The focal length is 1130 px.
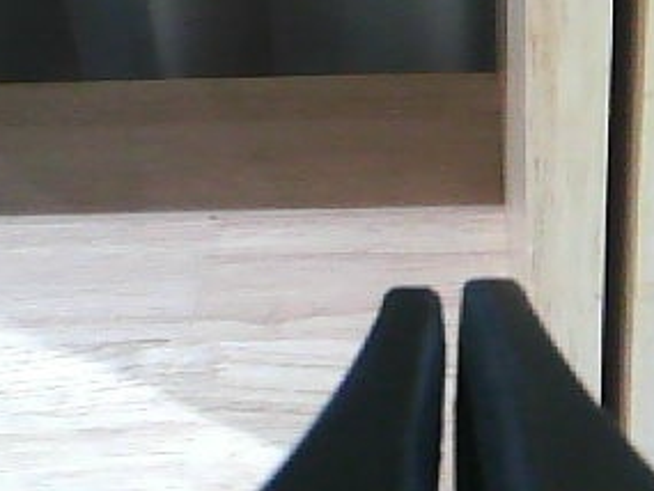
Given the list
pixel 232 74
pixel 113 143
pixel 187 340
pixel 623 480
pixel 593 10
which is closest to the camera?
pixel 623 480

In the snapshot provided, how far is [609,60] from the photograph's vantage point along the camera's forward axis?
9.01 inches

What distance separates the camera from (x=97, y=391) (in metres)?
0.379

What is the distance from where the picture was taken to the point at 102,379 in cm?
38.3

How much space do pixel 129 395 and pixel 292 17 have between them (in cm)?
31.0

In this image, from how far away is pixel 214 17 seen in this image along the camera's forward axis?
62.9 centimetres

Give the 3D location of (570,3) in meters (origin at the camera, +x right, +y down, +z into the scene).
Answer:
(0.049, -0.048, 0.221)

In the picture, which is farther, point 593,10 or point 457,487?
point 593,10

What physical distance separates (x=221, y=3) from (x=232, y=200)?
19.6cm

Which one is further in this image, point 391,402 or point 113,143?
point 113,143

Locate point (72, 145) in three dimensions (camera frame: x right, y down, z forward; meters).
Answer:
(-0.113, -0.045, 0.521)

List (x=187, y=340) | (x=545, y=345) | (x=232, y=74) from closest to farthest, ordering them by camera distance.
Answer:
(x=545, y=345)
(x=187, y=340)
(x=232, y=74)

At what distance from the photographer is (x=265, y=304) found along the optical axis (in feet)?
1.340

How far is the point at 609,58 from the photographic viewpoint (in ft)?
0.750

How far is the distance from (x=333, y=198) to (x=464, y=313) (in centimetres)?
35.7

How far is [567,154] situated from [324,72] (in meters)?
0.409

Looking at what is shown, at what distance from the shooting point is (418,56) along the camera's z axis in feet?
2.047

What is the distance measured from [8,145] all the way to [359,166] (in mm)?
161

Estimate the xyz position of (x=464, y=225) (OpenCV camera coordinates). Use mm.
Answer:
(53, -7, 437)

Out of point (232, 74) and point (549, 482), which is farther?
point (232, 74)

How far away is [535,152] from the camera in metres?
0.241

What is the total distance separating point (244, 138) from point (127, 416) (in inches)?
7.09

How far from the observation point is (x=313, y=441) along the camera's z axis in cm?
8.9
